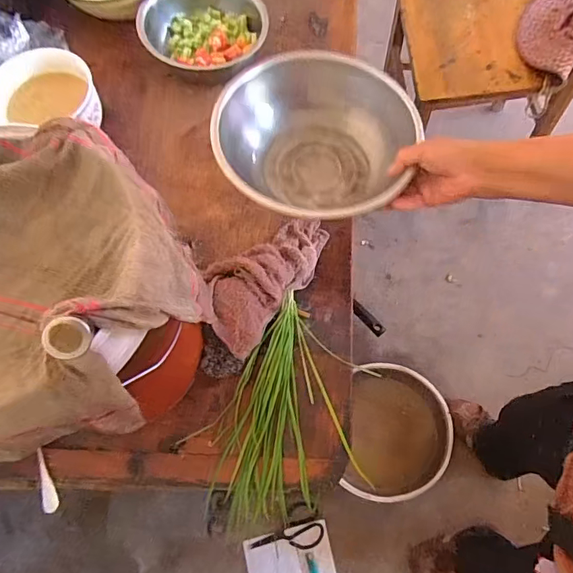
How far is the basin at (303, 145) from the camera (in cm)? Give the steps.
Endpoints: (209, 135), (424, 135)
True size ≈ 26.0 cm
Size in the image = 424 - 209 = 215 px
Focal length ≈ 450 px
Depth = focal length × true size / size in the image = 450 × 26.0 / 215 = 54.4 cm
